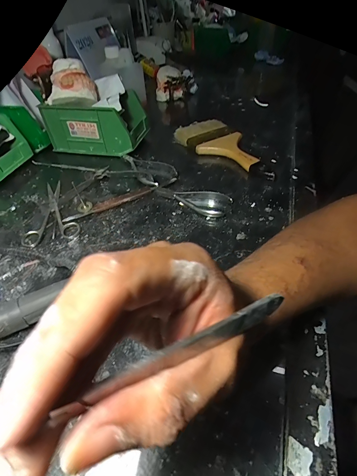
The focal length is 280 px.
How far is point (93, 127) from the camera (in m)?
0.483
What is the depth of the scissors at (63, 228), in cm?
38.9
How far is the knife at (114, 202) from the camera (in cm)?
39.6
